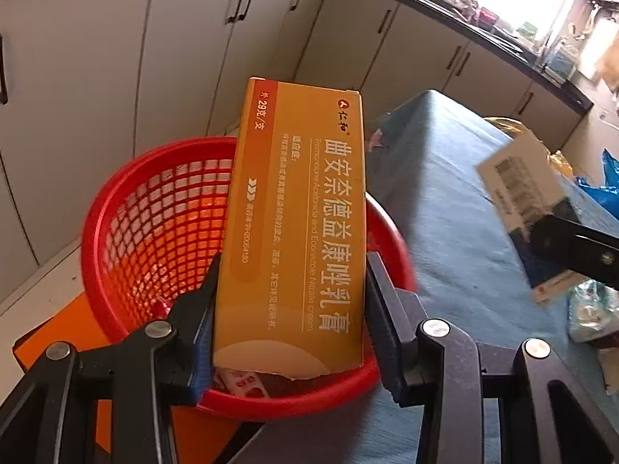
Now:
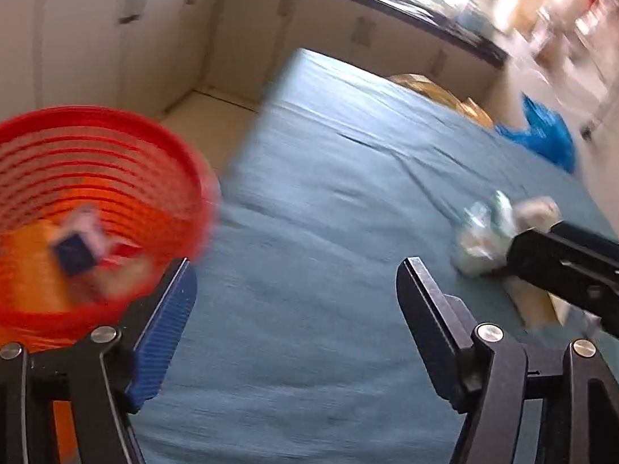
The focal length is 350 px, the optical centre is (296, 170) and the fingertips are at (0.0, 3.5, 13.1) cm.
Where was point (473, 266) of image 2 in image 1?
[581, 334]
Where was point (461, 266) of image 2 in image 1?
[573, 334]
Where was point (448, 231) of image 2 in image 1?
[566, 304]
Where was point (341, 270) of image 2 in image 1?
[497, 335]
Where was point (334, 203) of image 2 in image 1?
[489, 271]
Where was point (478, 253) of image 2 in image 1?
[588, 324]
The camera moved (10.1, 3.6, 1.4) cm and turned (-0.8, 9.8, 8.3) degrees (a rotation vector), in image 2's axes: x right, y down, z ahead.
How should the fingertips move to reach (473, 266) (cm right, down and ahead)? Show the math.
Same point in image 1: (581, 334)
Lens distortion: too large to triangulate
Estimated depth ≈ 24.2 cm
Right of the camera ≈ 13.8 cm
Down from the camera ≈ 7.5 cm
Offset = (right, down, depth) - fingertips = (13.8, 7.5, 24.2) - (0.0, 3.5, 13.1) = (13.8, 4.0, 11.1) cm
If I closed now, would that point be between the fingertips? no
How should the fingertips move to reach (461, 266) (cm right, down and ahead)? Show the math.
Same point in image 1: (573, 334)
Lens distortion: too large to triangulate
Estimated depth ≈ 24.8 cm
Right of the camera ≈ 13.1 cm
Down from the camera ≈ 7.6 cm
Offset = (right, down, depth) - fingertips = (13.1, 7.6, 24.8) - (0.0, 3.5, 13.1) = (13.1, 4.1, 11.7) cm
If I closed now, would that point be between the fingertips? no
